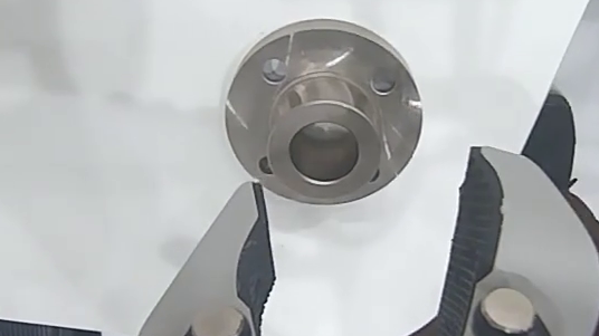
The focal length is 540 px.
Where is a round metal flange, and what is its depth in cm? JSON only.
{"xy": [322, 104], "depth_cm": 13.4}
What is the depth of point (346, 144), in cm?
14.3
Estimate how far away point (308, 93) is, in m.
0.138
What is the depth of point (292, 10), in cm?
14.1
